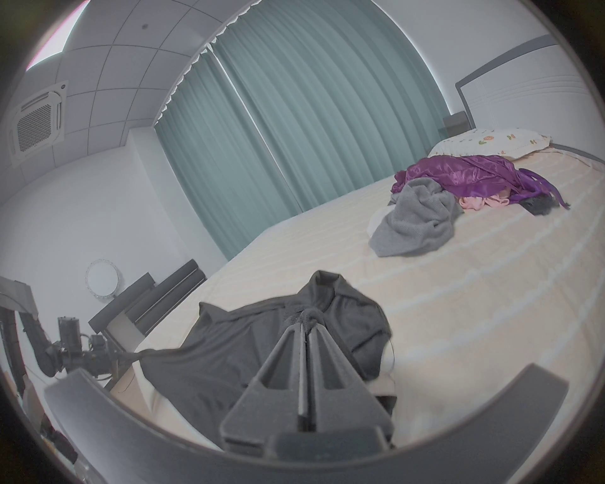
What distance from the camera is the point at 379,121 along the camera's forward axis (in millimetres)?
1097

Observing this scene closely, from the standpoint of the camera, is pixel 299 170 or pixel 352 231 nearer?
pixel 352 231

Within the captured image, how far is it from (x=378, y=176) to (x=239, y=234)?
1857 millimetres

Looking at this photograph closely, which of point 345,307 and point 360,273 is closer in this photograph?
point 345,307

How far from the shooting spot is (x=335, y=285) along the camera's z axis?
0.280 m

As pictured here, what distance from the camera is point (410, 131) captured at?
42.16 inches

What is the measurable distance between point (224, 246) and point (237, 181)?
1.102 metres

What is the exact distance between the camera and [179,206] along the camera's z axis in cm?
209.0

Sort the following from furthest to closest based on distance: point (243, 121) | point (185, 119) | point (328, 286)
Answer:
1. point (185, 119)
2. point (243, 121)
3. point (328, 286)

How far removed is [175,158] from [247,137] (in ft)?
4.778

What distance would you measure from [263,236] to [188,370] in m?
1.120

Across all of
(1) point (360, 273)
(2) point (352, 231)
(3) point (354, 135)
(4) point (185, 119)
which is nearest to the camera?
(1) point (360, 273)

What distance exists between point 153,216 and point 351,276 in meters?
2.780

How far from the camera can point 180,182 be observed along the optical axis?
6.991ft

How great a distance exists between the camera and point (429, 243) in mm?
249

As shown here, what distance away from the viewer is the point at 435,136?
1031 mm

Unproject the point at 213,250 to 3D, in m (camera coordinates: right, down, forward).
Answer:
(-1.417, 0.134, 2.414)

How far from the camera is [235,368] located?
218mm

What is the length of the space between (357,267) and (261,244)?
83.1 centimetres

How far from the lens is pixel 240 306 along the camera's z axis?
44.1cm

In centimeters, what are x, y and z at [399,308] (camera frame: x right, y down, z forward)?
(14.0, 9.5, 20.4)

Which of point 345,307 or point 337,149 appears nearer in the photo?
point 345,307

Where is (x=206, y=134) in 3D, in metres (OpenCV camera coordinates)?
(-1.180, -1.333, 1.613)
